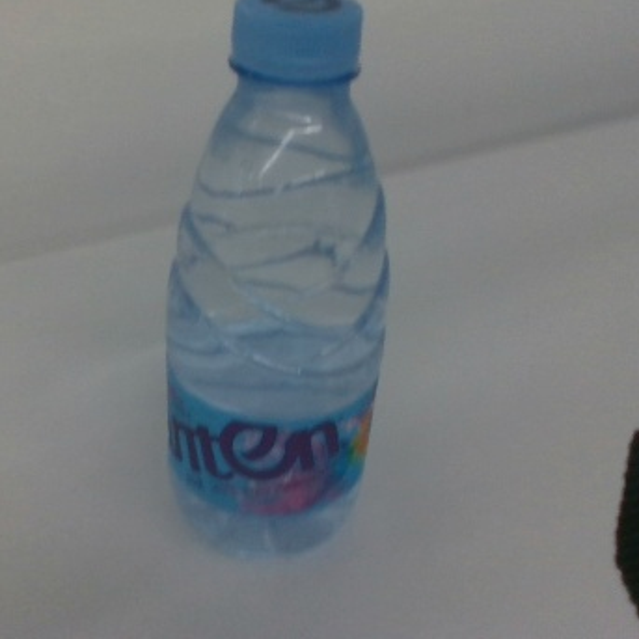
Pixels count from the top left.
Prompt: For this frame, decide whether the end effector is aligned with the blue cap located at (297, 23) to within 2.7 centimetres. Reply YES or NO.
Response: NO.

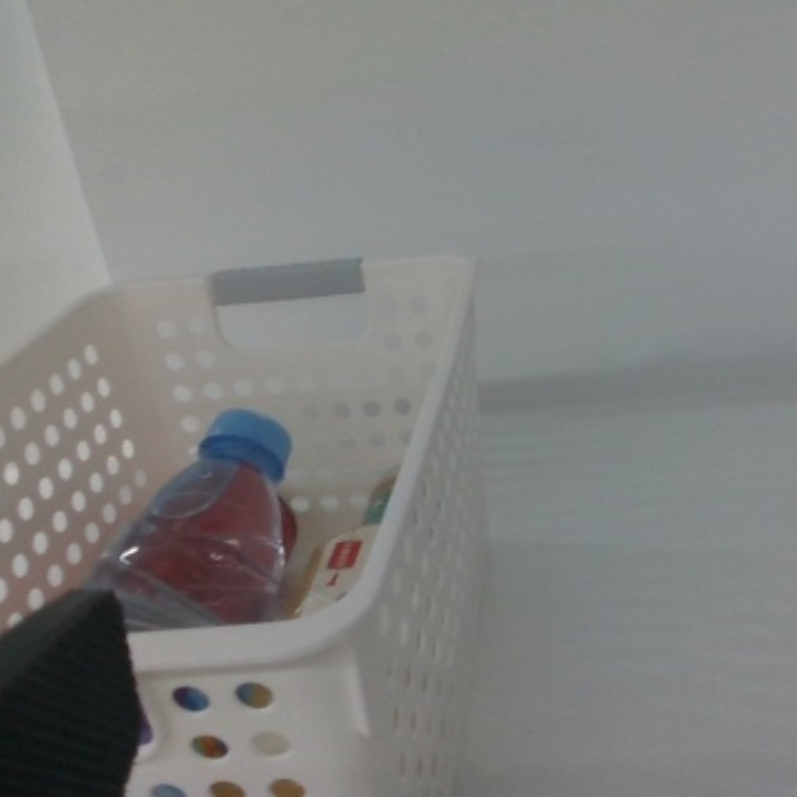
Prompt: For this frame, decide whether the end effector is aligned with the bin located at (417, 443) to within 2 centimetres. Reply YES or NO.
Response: NO.

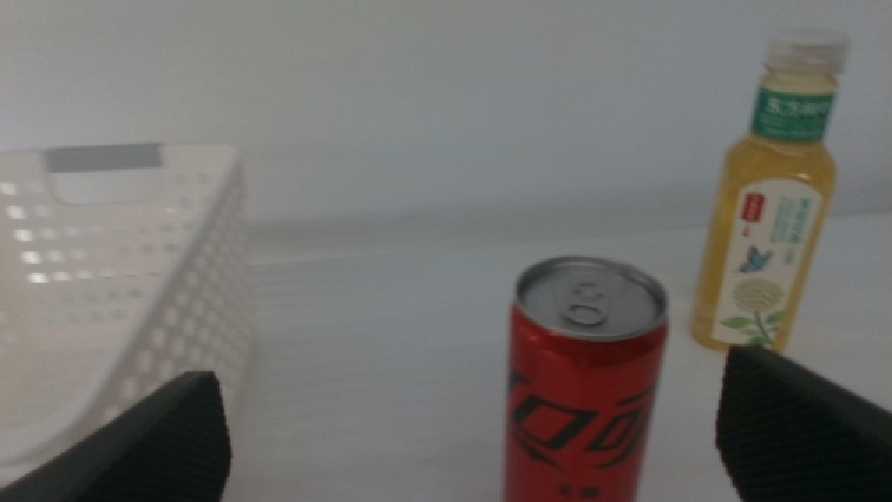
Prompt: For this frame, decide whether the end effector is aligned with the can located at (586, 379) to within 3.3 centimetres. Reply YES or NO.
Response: NO.

